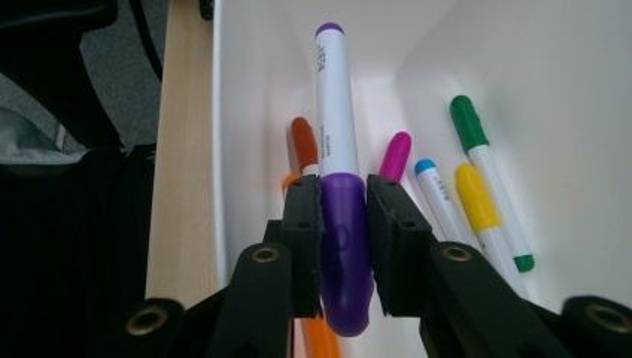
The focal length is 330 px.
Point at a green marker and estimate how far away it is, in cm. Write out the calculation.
Position in the image: (474, 142)
Edges: (457, 98), (526, 271)
Size in pixels = sqrt((526 - 457)^2 + (271 - 98)^2) = 186 px
Real size ≈ 13.0 cm
Depth = focal length * real size / size in pixels = 330 * 13.0 / 186 = 23.1 cm
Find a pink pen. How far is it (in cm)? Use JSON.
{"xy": [398, 151], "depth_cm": 22.8}
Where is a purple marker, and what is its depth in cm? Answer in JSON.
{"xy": [348, 278], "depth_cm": 8.5}
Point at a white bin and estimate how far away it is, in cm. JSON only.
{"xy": [534, 55], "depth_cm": 20.3}
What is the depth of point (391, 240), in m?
0.074
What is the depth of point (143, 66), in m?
1.058
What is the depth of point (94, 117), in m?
0.431
